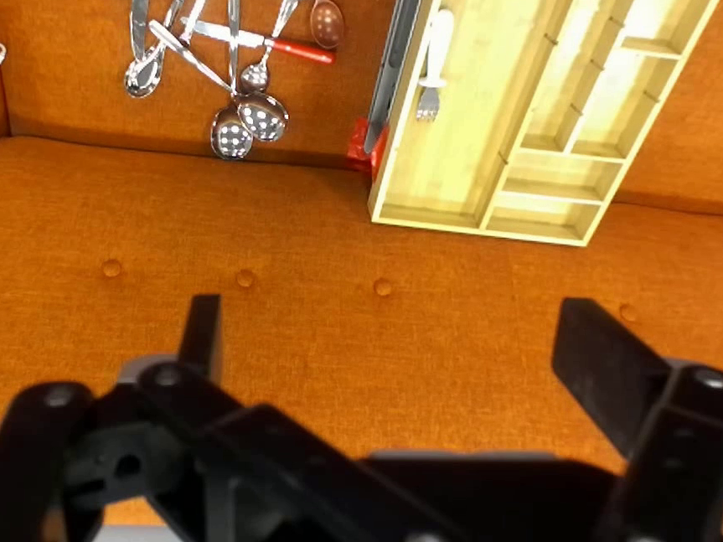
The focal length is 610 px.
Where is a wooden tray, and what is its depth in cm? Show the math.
Location: (581, 11)
Edge pixels: (411, 42), (661, 105)
Span in the image = sqrt((661 - 411)^2 + (105 - 42)^2) = 258 px
Real span ≈ 30.3 cm
Depth = focal length * real span / span in the image = 610 * 30.3 / 258 = 71.6 cm
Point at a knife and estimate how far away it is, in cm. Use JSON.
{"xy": [209, 29], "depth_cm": 81.8}
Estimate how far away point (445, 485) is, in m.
0.090
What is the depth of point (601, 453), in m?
0.655
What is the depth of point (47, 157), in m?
0.892
